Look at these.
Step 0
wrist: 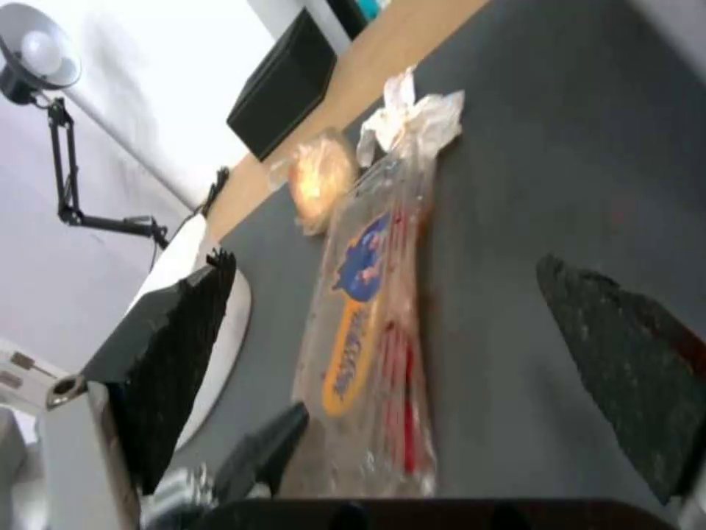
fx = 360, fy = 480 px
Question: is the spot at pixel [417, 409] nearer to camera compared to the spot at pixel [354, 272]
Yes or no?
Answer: Yes.

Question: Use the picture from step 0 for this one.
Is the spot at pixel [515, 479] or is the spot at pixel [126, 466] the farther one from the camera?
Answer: The spot at pixel [515, 479].

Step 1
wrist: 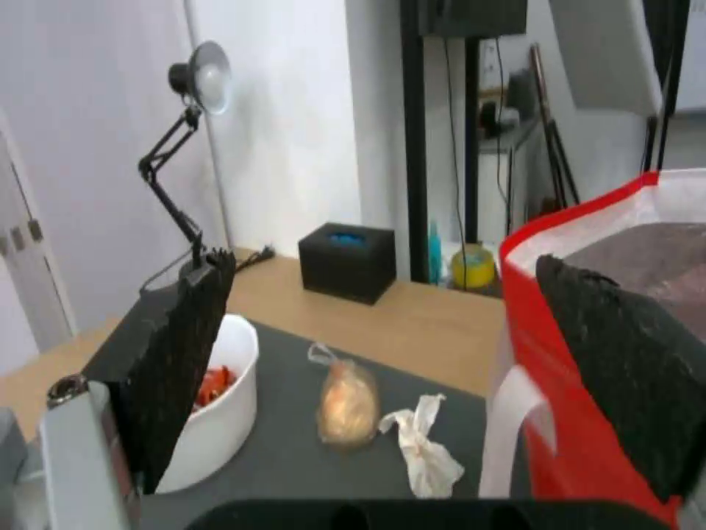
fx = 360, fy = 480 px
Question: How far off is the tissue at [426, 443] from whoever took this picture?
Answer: Roughly 17.7 in.

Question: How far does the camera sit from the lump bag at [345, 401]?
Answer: Roughly 19.2 in.

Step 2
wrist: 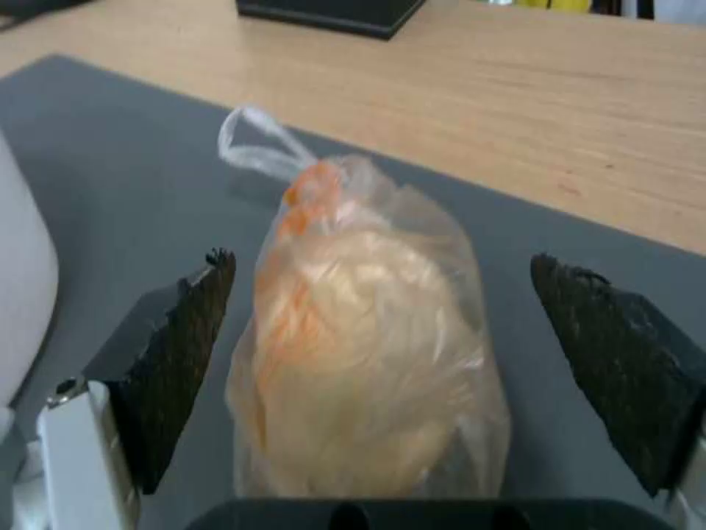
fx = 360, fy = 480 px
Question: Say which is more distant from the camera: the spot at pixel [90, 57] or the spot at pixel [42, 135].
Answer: The spot at pixel [90, 57].

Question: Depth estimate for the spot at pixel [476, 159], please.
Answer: Roughly 9.1 in.

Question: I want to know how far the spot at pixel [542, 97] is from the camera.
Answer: Roughly 10.6 in.

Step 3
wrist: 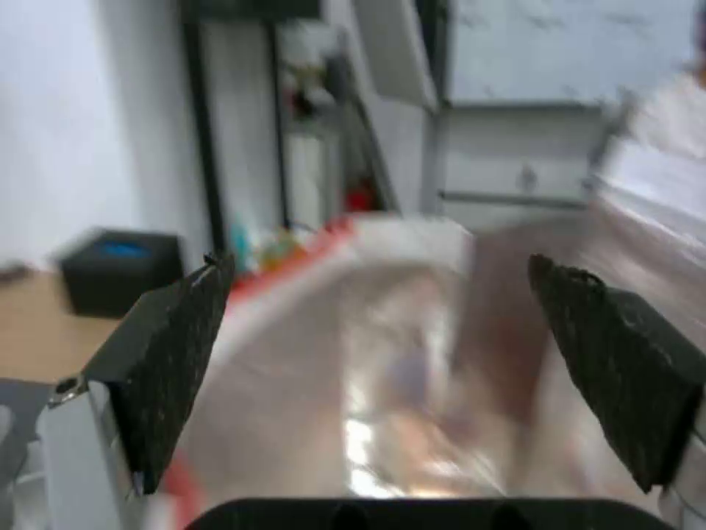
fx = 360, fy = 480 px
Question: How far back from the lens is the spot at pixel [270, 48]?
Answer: Roughly 50.3 in.

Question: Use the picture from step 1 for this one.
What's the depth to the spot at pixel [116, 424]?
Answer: Roughly 3.0 in.

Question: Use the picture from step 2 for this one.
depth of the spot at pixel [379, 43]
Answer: Roughly 13.6 in.

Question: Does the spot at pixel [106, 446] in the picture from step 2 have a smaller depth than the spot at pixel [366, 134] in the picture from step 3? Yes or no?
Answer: Yes.

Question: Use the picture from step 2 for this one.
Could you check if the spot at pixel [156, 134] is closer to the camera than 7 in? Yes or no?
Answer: No.

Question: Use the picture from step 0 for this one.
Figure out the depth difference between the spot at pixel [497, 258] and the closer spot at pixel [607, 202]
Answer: Roughly 1.4 in.

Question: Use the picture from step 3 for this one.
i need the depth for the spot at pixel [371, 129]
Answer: Roughly 103.8 in.

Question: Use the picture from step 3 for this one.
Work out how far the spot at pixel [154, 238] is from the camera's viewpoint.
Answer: Roughly 29.7 in.

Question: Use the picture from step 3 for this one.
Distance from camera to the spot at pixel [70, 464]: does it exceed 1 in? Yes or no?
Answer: Yes.

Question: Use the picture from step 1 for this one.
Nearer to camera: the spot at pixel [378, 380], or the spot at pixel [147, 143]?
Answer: The spot at pixel [378, 380].

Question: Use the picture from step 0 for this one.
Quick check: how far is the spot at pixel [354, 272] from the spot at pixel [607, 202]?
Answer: Roughly 6.3 in.

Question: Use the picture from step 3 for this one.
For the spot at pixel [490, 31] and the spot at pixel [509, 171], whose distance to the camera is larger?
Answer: The spot at pixel [509, 171].

